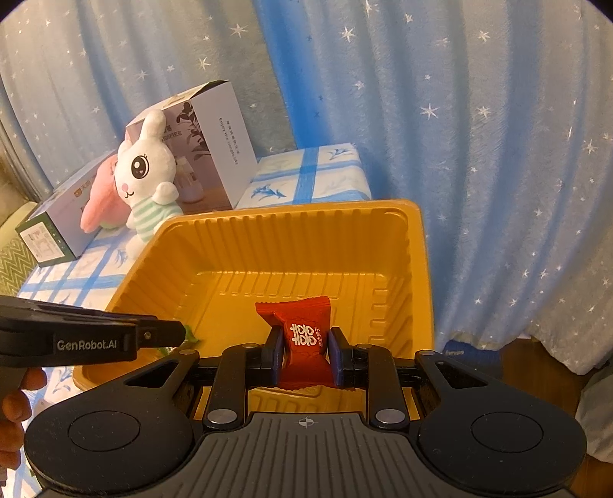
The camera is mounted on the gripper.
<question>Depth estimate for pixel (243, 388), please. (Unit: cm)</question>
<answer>approx. 6.9cm</answer>
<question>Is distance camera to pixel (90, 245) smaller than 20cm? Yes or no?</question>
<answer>no</answer>
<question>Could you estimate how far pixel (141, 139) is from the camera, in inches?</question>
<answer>approx. 12.4in</answer>
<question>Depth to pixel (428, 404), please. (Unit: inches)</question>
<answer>approx. 2.7in</answer>
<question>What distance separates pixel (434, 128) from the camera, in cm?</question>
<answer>approx. 44.2cm</answer>
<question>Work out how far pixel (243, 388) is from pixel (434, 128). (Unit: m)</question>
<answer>approx. 0.529m</answer>
